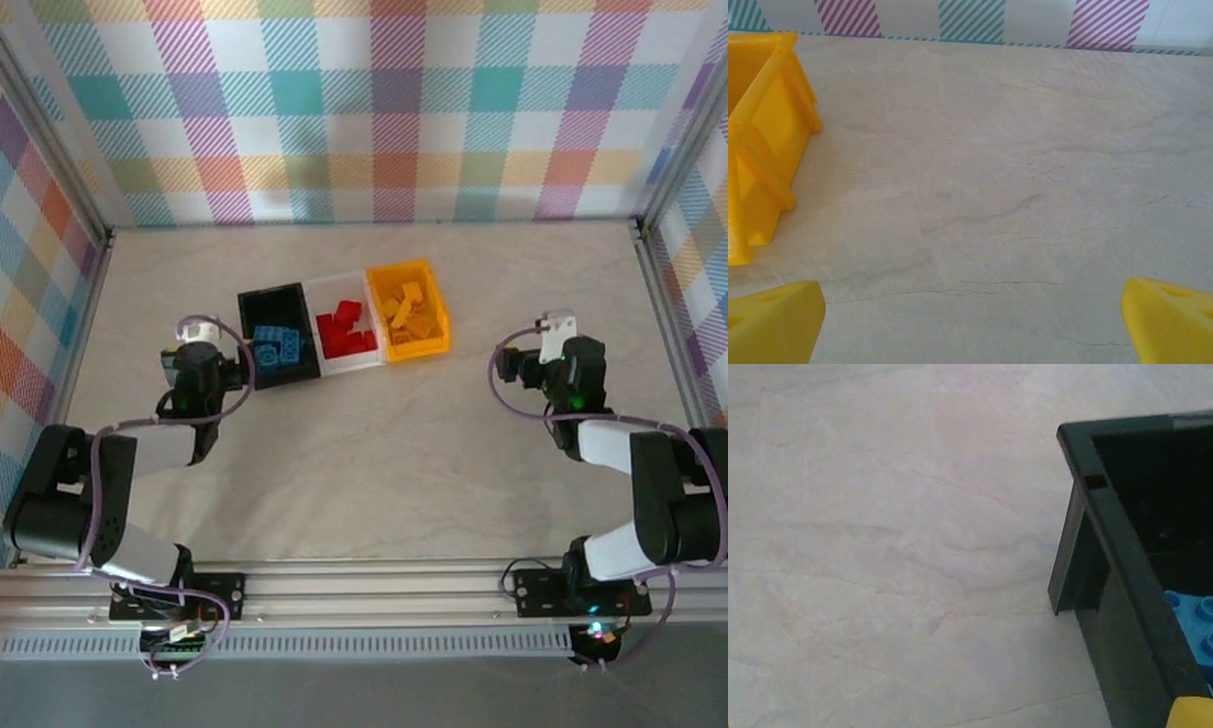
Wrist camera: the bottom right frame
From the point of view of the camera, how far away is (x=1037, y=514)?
25.1 cm

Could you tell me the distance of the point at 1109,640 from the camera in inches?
6.63

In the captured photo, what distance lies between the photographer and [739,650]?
0.197 metres

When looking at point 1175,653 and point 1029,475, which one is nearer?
point 1175,653

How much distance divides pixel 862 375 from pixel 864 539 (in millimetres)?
179

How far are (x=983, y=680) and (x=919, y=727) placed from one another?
0.109 ft

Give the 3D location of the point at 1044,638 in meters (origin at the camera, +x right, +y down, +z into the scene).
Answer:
(0.033, 0.042, 0.201)

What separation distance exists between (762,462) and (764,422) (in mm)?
47

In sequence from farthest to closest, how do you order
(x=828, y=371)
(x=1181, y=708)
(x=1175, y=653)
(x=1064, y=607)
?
(x=828, y=371), (x=1064, y=607), (x=1175, y=653), (x=1181, y=708)

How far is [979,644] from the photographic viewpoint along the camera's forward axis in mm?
199

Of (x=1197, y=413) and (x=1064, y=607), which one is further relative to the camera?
(x=1064, y=607)

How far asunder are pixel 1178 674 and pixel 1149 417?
105mm

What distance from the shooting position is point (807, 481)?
0.272 meters

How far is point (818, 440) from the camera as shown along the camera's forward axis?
0.982 ft

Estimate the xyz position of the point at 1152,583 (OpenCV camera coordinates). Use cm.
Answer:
(5.1, 1.0, 12.6)

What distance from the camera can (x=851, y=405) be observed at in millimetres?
327

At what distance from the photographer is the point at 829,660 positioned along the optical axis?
194 millimetres

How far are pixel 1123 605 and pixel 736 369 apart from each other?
1.234 feet

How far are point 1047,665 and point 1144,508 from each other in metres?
0.081

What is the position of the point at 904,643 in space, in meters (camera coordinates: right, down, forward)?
(-0.030, 0.045, 0.199)

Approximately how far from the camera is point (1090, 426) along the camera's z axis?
17.1 centimetres

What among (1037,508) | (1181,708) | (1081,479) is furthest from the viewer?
(1037,508)

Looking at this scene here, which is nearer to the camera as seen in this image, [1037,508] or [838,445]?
[1037,508]
